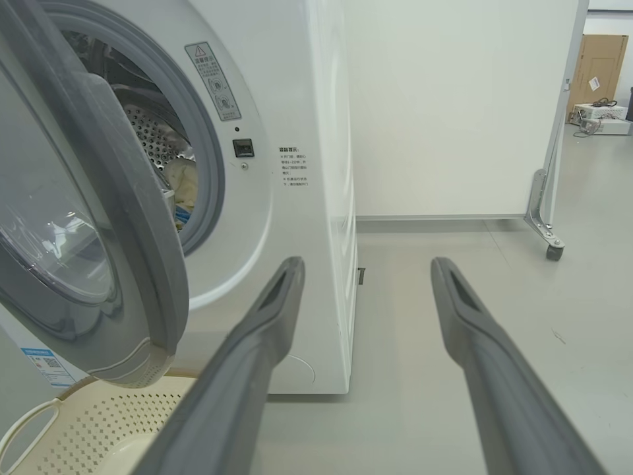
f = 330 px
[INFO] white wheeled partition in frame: True
